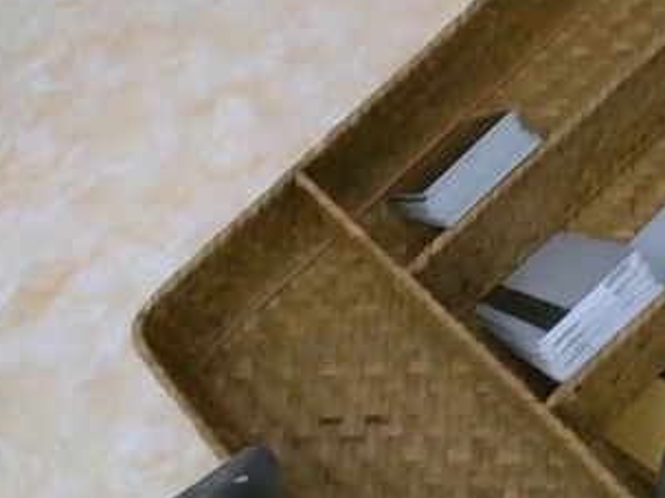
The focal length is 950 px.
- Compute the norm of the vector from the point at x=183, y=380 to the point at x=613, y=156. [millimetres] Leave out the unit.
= 215
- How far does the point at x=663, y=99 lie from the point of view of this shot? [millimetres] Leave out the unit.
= 412
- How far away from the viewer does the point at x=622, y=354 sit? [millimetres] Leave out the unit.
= 340
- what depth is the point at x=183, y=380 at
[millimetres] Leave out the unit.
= 431
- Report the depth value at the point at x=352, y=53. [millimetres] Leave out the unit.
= 542
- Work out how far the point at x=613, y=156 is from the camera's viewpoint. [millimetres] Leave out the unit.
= 415
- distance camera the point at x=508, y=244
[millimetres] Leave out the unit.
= 404
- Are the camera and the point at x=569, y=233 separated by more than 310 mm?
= yes
